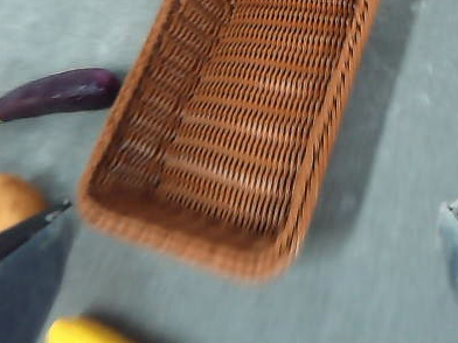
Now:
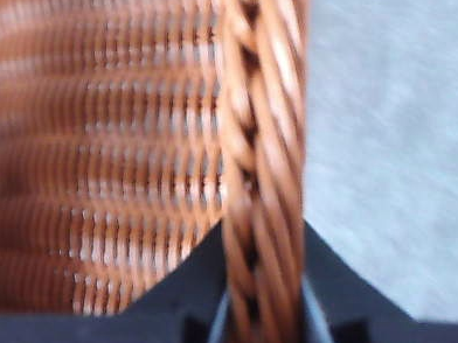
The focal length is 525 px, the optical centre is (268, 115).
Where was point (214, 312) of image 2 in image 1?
on the gripper
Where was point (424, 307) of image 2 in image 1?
out of view
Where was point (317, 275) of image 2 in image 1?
on the gripper
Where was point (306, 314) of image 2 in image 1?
on the gripper
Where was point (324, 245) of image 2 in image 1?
on the gripper
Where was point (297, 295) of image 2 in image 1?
on the gripper
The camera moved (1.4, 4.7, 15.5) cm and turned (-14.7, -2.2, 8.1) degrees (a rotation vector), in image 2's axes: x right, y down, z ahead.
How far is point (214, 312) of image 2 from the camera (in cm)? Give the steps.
Same point in image 1: it moves with the camera, so can't triangulate
Estimated depth ≈ 8.0 cm
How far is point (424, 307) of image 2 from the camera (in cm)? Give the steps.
Same point in image 1: out of view, so can't triangulate
Estimated depth ≈ 22.1 cm
